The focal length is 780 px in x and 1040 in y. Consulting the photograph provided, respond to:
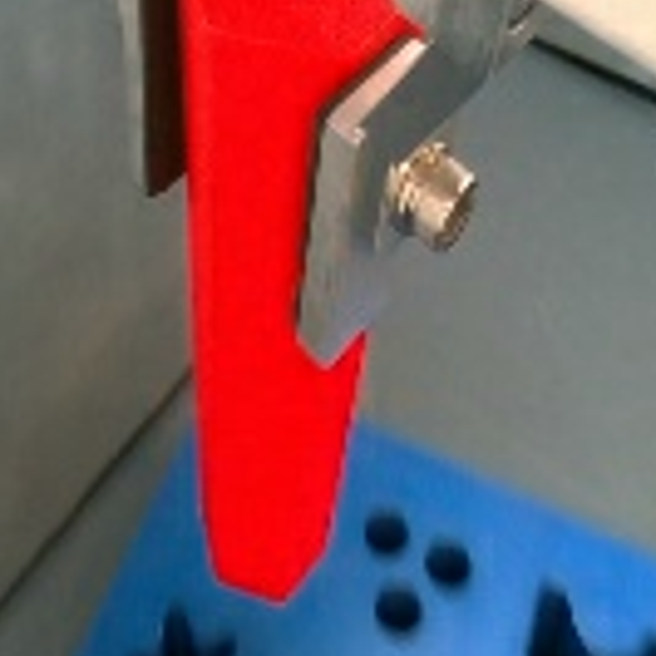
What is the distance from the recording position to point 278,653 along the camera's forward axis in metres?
0.296

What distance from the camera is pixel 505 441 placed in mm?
417

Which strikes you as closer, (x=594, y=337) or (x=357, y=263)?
(x=357, y=263)

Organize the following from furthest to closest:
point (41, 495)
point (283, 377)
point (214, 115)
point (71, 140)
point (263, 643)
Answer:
point (71, 140), point (41, 495), point (263, 643), point (283, 377), point (214, 115)

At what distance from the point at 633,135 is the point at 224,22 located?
484mm

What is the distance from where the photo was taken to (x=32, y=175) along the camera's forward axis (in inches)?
14.47

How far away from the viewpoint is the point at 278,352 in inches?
6.66

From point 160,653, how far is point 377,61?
0.226 metres

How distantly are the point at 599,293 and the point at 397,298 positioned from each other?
0.377 ft

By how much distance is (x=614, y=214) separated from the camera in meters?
0.510

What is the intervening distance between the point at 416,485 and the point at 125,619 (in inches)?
5.12

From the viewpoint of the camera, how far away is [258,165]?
14.0 cm

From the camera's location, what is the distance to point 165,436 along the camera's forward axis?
15.98 inches

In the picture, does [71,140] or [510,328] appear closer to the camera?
[71,140]

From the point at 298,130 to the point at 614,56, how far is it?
19.75 inches

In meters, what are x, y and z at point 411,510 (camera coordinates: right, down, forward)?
(0.035, 0.058, 0.333)

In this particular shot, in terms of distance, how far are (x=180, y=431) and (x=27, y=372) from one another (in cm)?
8.7

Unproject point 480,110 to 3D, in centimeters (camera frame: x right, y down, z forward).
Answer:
(10.3, -11.1, 56.0)

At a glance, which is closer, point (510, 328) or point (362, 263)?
point (362, 263)

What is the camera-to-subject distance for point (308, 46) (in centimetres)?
12.3

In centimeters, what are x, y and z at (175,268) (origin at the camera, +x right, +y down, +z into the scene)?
(-8.3, -2.4, 41.7)

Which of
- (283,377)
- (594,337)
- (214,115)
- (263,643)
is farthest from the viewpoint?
(594,337)

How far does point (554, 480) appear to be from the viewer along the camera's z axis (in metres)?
0.406
